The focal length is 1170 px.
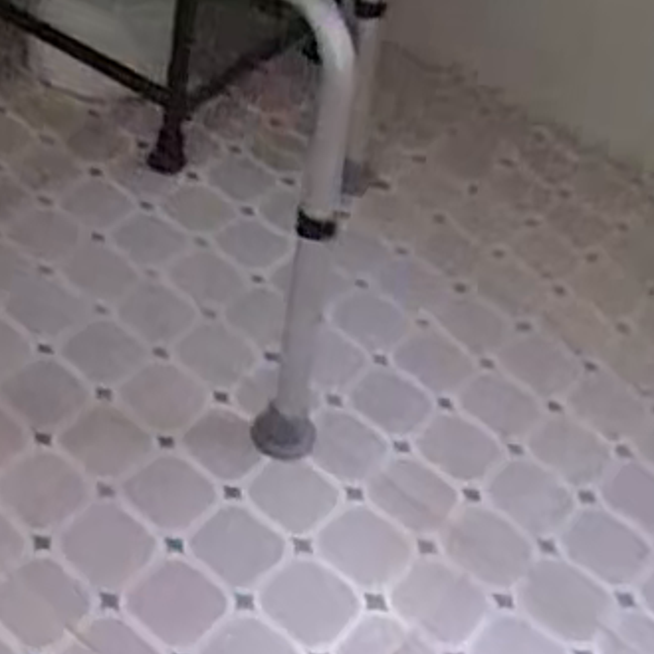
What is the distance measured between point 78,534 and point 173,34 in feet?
2.128

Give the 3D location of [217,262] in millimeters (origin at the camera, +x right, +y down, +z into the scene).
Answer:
(-119, -69, 1260)

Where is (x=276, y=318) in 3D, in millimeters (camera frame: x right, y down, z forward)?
(-52, -9, 1192)

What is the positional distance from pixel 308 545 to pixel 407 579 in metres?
0.086

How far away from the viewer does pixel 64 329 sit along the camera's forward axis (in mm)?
1123

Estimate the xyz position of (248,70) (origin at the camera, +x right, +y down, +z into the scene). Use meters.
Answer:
(-0.092, -0.297, 1.367)

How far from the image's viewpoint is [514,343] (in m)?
1.194

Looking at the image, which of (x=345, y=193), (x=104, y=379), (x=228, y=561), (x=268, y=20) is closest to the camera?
(x=228, y=561)

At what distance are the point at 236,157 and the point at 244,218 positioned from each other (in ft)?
0.428

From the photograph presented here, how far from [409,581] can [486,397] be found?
9.25 inches

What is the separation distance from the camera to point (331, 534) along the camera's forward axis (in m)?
0.992

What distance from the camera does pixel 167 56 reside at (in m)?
1.384

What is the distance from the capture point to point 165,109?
4.633 feet

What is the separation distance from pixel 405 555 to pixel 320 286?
33.8cm

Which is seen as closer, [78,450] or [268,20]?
[78,450]

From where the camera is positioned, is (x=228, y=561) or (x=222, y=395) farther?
(x=222, y=395)

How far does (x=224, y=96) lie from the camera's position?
4.641ft

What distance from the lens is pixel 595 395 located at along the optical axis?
45.75 inches

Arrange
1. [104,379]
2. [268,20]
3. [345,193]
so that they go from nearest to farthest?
[104,379] → [268,20] → [345,193]

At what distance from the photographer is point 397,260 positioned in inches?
48.87

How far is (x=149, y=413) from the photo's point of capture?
3.458ft

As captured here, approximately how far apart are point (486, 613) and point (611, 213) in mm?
557

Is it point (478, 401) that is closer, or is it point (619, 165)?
point (478, 401)
